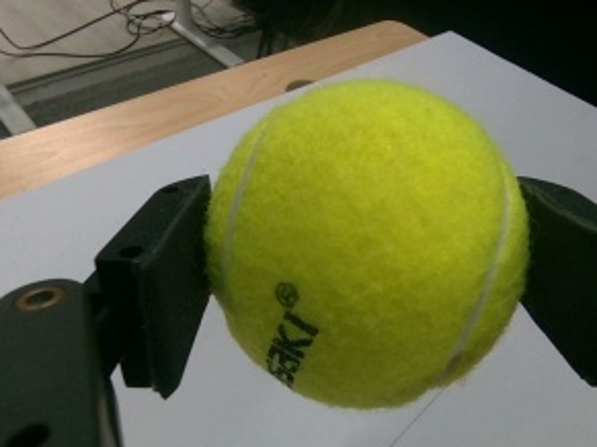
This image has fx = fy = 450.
Please check if the tennis ball's width goes beyond 1 inch. Yes or no?
Yes.
